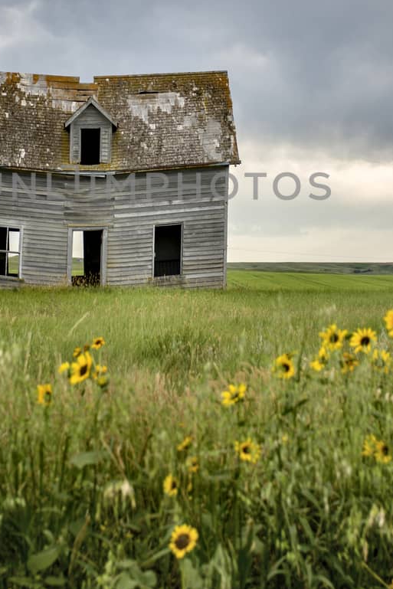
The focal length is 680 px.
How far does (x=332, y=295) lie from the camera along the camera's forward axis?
78.5 feet

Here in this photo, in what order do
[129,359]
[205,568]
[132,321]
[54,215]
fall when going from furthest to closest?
[54,215] → [132,321] → [129,359] → [205,568]

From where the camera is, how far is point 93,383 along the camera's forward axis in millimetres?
3614

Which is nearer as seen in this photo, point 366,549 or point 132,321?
point 366,549

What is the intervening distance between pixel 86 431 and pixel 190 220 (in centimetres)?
2333

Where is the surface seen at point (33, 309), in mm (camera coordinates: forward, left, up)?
(14523, 3469, -287)

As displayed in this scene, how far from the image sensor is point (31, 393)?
3210mm

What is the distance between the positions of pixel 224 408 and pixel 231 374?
2.10 metres

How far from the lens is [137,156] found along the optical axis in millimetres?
25852

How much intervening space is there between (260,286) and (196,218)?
961 cm

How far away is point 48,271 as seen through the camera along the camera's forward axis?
1017 inches

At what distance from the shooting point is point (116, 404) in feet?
10.5

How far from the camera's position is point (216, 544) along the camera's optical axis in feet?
8.75

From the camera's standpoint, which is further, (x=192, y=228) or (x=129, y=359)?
(x=192, y=228)

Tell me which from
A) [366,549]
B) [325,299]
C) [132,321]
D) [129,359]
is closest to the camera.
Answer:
[366,549]

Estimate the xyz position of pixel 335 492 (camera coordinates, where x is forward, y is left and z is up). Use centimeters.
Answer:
(291, -54, -76)

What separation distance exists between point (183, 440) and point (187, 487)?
0.82 feet

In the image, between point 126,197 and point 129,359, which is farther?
point 126,197

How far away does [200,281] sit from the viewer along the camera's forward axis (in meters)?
26.3

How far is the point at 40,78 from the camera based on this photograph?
2717 cm

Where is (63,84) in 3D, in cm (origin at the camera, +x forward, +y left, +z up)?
(2730, 557, 873)

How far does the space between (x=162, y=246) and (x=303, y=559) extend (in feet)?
102

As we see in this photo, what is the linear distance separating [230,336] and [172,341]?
830 mm
